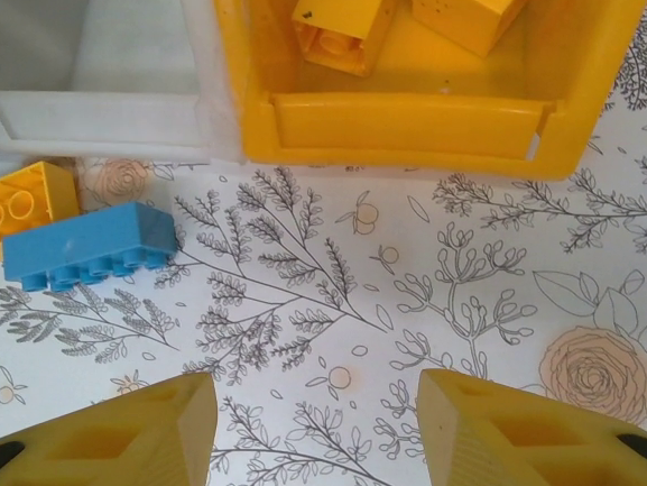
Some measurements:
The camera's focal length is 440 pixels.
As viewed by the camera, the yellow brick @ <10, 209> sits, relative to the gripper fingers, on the left.
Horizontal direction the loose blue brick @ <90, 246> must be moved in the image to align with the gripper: right.
